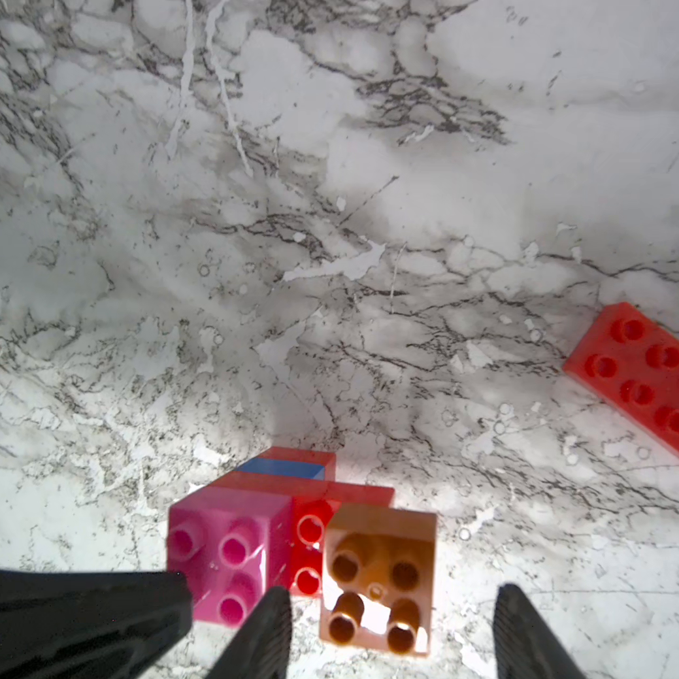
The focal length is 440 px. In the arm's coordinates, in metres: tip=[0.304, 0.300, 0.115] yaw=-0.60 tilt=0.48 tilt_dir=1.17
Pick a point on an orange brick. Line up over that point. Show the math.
Orange brick: at (379, 581)
Going straight down, the gripper lands at: (407, 561)
Gap right in the picture ≈ -0.008 m
Gap up in the picture ≈ -0.006 m
Picture right, in the arm's axes = (cos(yaw), sin(yaw)) = (cos(-0.60), sin(-0.60)) = (0.825, -0.565)
Picture up, in the arm's axes = (-sin(yaw), cos(yaw)) = (0.565, 0.825)
Move = gap right * picture right + gap up * picture up = -0.008 * (0.825, -0.565) + (-0.006) * (0.565, 0.825) = (-0.010, 0.000) m
New position = tip + move = (0.304, 0.300) + (-0.010, 0.000) = (0.294, 0.300) m
Length of the move = sqrt((-0.010)^2 + 0.000^2) = 0.010 m
Lined up to begin with (within 0.02 m)? 0.010 < 0.02, so yes
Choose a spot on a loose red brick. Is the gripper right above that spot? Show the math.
Loose red brick: at (665, 385)
Going straight down, the gripper lands at: (407, 561)
Gap right in the picture ≈ 0.093 m
Gap up in the picture ≈ 0.044 m
Picture right, in the arm's axes = (cos(yaw), sin(yaw)) = (cos(-0.60), sin(-0.60)) = (0.825, -0.565)
Picture up, in the arm's axes = (-sin(yaw), cos(yaw)) = (0.565, 0.825)
Move = gap right * picture right + gap up * picture up = 0.093 * (0.825, -0.565) + 0.044 * (0.565, 0.825) = (0.102, -0.016) m
New position = tip + move = (0.304, 0.300) + (0.102, -0.016) = (0.406, 0.284) m
Length of the move = sqrt(0.102^2 + (-0.016)^2) = 0.103 m
Lined up (within 0.02 m)? 0.103 >= 0.02, so no
